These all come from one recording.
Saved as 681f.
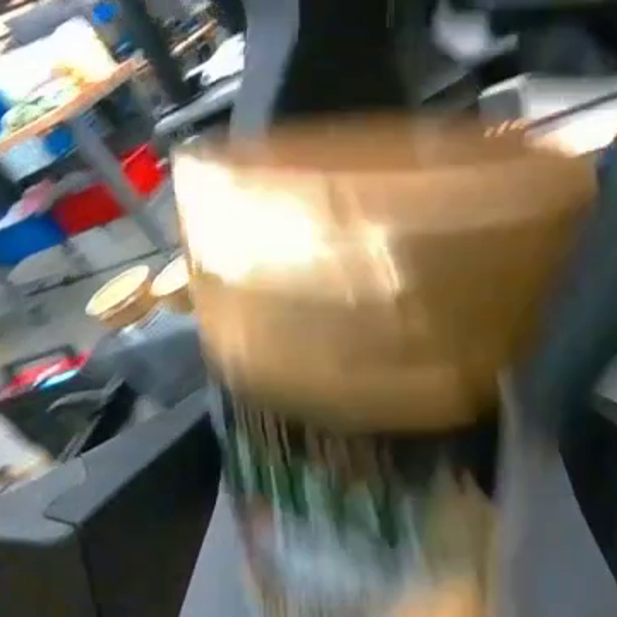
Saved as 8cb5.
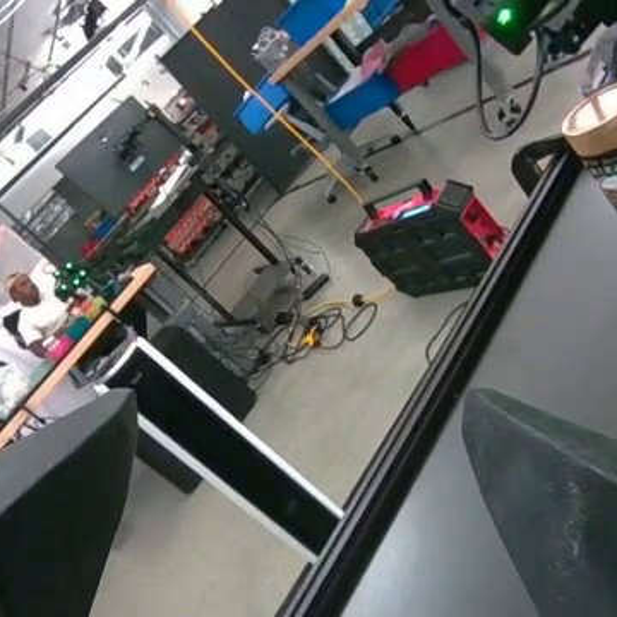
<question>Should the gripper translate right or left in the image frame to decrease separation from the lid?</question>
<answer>right</answer>
